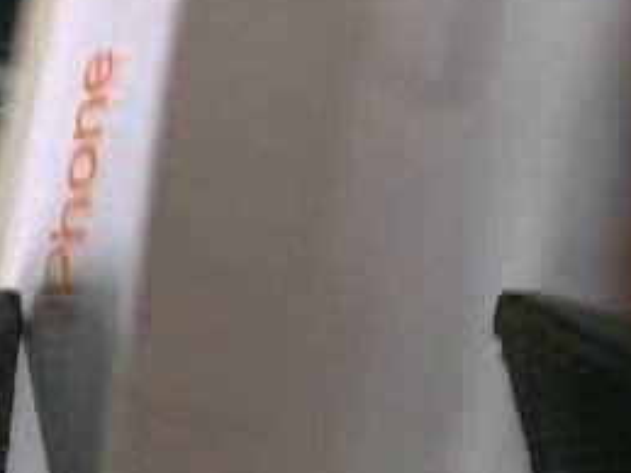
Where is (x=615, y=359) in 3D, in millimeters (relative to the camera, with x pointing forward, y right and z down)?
(80, 23, 10)

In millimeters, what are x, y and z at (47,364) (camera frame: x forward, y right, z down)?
(95, -27, 13)

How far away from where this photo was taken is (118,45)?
0.339 feet

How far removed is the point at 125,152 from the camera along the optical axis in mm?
98

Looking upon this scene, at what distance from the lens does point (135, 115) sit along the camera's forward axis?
0.324ft

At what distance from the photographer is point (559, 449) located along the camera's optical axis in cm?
8.9

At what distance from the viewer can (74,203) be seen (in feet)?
0.328

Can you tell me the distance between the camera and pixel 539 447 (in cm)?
9.5

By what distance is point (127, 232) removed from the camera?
0.094m

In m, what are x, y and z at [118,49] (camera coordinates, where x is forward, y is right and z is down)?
(0.103, -0.022, -0.020)

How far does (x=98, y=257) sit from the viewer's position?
0.311 feet

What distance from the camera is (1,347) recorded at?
8.1cm
